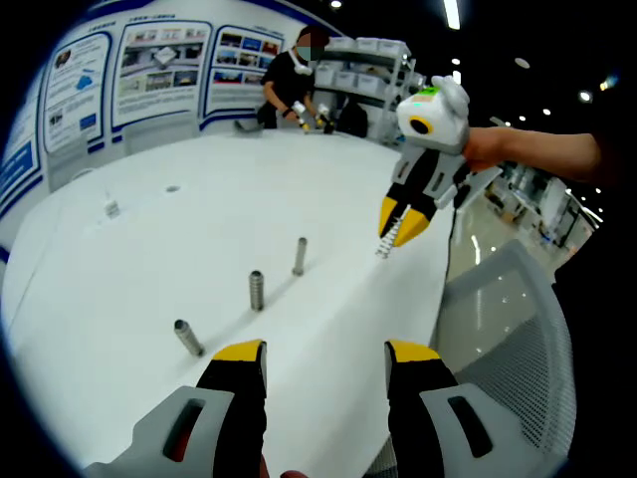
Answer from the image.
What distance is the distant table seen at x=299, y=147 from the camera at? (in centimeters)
89.1

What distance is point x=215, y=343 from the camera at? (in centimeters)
18.5

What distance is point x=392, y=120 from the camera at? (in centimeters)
267.3

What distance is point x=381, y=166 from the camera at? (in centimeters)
91.7

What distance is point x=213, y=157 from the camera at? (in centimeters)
62.1

